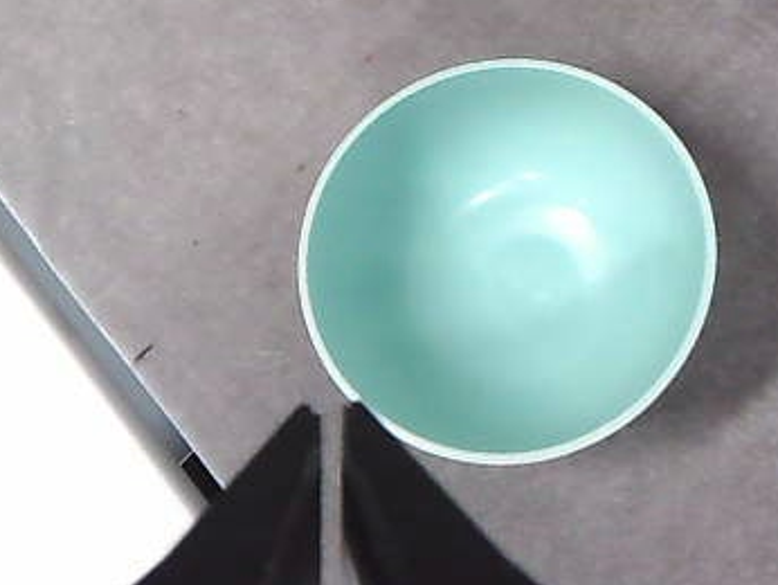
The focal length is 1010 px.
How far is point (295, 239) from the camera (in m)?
0.37
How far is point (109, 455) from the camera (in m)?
0.37
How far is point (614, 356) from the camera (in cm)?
30.5
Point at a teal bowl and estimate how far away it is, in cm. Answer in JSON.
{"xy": [504, 257], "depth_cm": 34.5}
